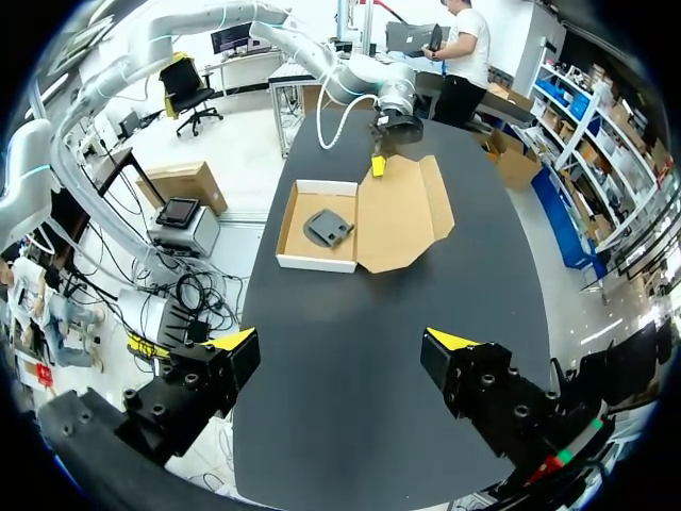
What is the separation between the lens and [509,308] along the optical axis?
39.2 centimetres

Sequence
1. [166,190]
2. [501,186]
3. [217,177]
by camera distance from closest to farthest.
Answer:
[501,186] < [166,190] < [217,177]

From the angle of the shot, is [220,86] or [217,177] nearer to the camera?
[217,177]

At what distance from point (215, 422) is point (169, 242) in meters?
1.03

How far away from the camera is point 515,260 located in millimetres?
452

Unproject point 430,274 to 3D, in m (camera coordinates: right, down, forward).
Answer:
(0.176, 0.036, 0.427)

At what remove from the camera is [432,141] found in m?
0.67

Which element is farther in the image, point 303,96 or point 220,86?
point 220,86

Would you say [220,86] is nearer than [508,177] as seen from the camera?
No

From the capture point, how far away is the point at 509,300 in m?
0.40

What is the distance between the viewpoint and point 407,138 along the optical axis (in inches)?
17.29

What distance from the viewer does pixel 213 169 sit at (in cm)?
166.0

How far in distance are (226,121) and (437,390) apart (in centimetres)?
309.4

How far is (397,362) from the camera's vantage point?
1.129ft

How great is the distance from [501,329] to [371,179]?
43.1cm

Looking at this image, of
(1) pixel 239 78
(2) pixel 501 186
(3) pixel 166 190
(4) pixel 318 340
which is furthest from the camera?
(1) pixel 239 78

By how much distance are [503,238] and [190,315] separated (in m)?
1.37

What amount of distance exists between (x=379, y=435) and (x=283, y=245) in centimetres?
39.7

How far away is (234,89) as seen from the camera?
260.0 cm

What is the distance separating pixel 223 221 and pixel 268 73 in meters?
2.86

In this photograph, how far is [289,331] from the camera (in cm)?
36.4

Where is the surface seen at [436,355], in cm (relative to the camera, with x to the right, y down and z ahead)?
(4.3, 4.5, 8.9)

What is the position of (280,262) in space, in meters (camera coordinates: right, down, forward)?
(-0.117, 0.011, 0.407)
